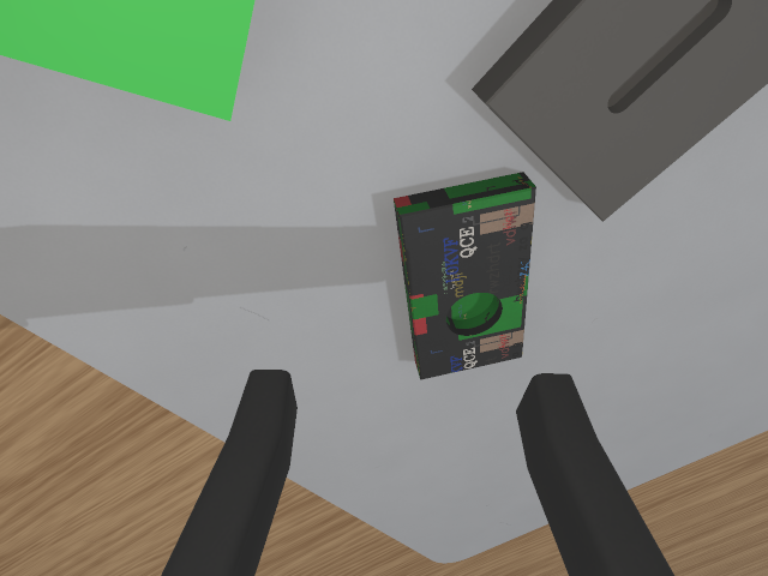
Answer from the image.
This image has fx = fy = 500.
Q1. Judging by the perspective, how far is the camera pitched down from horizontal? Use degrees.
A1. 49

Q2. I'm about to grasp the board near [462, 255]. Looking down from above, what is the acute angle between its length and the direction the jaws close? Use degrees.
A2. 81

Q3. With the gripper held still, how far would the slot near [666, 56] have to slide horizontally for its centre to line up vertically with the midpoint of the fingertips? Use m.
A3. 0.094

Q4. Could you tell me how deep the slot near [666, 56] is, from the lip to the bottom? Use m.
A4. 0.004

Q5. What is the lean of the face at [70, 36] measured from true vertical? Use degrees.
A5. 90

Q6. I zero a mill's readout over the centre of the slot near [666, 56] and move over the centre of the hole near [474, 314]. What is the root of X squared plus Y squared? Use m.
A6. 0.086

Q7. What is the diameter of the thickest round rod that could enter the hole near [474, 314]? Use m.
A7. 0.019

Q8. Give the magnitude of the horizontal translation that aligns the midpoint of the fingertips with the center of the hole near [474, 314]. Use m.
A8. 0.032

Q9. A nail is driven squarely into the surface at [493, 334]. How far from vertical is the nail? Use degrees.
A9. 1

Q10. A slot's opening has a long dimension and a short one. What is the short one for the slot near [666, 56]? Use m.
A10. 0.006

